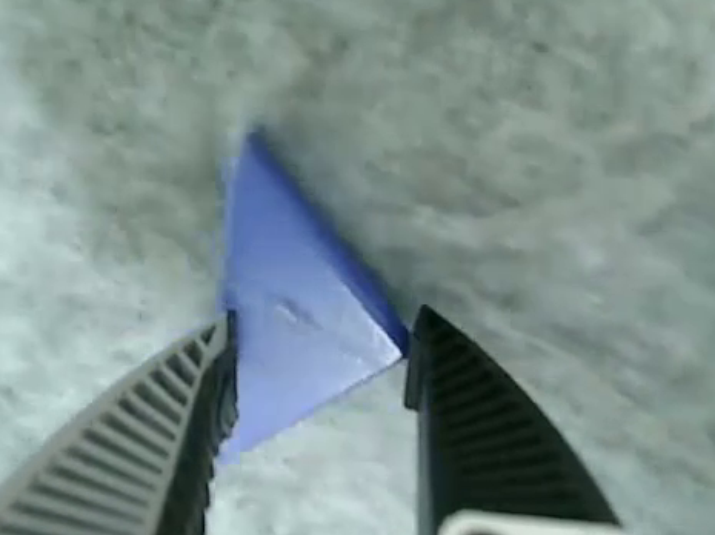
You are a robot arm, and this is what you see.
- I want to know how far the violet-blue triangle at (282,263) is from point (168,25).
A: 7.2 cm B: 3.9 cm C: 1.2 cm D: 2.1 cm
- B
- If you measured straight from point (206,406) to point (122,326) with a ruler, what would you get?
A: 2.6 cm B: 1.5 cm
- A
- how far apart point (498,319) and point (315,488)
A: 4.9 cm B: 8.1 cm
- A
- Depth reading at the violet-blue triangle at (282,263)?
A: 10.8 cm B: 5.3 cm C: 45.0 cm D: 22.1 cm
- A
